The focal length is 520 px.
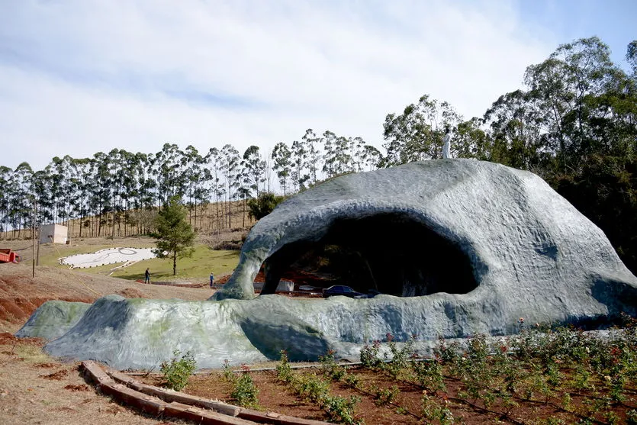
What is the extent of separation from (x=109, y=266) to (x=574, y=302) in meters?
39.9

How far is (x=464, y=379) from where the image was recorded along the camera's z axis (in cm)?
776

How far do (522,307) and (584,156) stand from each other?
28803 mm

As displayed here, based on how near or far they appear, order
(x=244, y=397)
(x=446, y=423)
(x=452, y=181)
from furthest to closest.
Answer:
(x=452, y=181)
(x=244, y=397)
(x=446, y=423)

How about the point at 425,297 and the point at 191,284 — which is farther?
the point at 191,284

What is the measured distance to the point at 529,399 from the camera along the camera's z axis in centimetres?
735

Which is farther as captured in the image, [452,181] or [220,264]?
[220,264]

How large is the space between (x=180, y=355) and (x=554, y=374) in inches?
231

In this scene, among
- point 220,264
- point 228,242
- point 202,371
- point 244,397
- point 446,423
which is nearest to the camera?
point 446,423

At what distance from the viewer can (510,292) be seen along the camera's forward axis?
1146cm

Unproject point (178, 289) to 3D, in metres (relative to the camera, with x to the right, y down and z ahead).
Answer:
(-7.08, 3.89, 26.34)

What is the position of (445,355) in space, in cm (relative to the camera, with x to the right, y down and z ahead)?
(231, 260, 953)

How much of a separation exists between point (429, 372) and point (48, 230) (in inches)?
2262

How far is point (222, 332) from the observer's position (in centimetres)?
913

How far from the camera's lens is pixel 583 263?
12617mm

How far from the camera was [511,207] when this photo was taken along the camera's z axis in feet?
42.2

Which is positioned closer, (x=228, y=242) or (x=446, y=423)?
(x=446, y=423)

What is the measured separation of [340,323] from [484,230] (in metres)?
4.53

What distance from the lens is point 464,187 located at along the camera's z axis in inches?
504

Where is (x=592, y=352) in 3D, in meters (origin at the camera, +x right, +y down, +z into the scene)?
(5.16, 2.63, 9.84)

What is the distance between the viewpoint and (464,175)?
43.0ft

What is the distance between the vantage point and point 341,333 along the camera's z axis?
9820 millimetres

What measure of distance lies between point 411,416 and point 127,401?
3.66 metres
